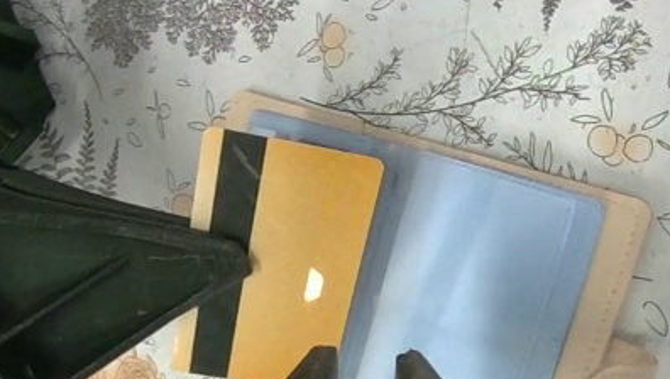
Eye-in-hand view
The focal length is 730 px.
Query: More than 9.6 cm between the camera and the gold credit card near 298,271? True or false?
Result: true
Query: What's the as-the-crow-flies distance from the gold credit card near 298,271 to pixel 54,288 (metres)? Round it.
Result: 0.07 m
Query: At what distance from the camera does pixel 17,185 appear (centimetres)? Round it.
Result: 22 cm
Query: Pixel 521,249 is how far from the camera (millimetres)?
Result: 227 mm
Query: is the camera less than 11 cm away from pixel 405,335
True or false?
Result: false
